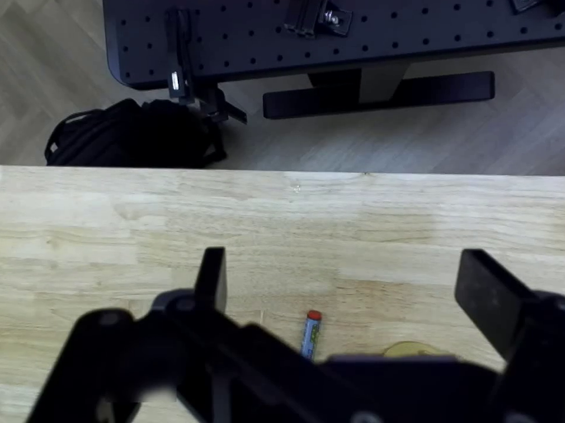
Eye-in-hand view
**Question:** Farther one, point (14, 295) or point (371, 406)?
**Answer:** point (14, 295)

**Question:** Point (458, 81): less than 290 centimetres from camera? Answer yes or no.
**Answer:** yes

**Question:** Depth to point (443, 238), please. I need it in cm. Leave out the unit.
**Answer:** 54.0

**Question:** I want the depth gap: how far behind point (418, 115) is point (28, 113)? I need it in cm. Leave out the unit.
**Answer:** 25.6

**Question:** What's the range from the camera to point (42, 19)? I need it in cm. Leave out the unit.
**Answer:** 159.7

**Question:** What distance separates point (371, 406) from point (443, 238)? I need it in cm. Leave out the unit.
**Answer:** 50.1

